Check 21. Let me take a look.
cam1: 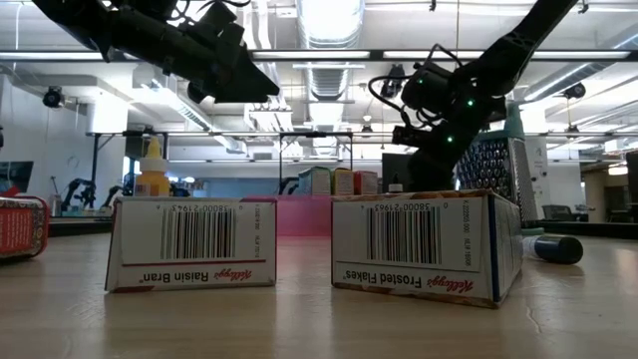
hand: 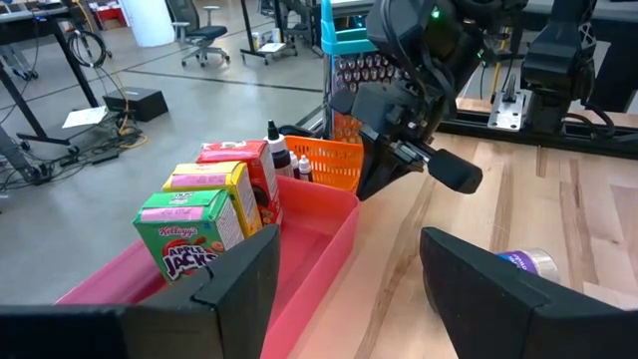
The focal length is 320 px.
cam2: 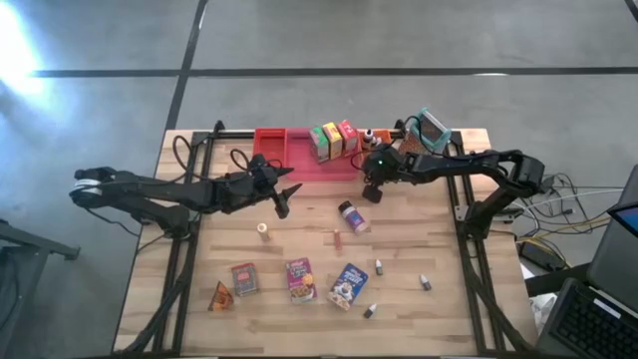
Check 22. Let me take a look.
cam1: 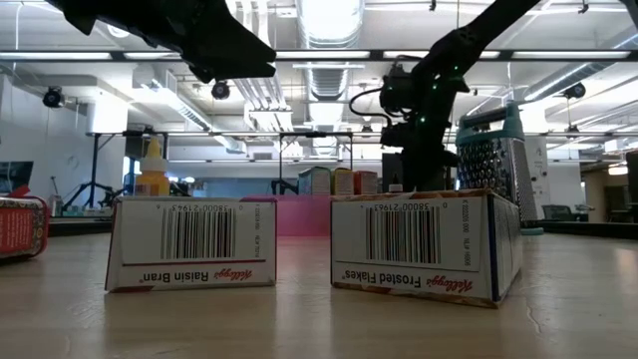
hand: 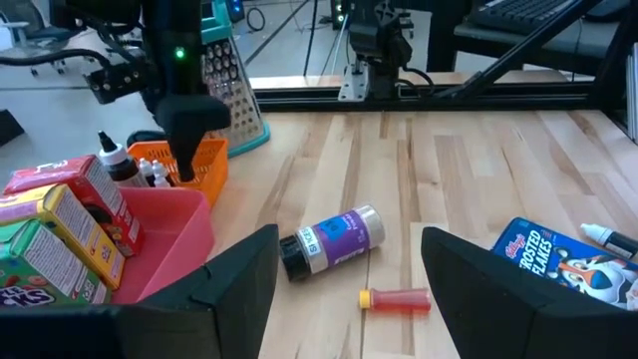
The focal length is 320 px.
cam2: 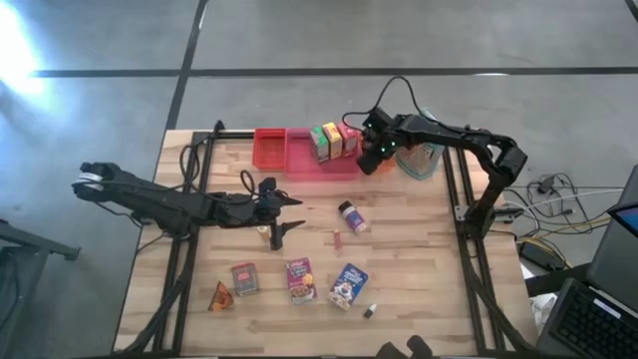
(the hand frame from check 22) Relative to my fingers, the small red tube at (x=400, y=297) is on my right.
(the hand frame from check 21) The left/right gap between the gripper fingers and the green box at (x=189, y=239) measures 12.4 cm left.
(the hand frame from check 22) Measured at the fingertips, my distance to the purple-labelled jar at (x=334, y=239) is 21.6 cm.
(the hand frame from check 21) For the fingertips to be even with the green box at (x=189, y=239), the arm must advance 14.7 cm.
